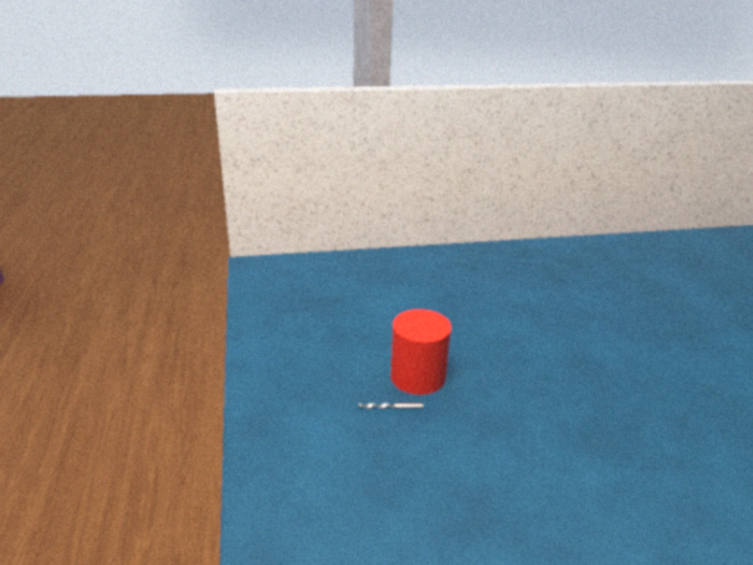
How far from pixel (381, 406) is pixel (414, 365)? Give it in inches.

2

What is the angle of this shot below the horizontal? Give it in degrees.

30

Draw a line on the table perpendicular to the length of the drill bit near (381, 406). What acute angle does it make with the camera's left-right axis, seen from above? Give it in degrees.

87

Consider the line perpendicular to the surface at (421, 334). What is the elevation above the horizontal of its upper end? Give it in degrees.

88

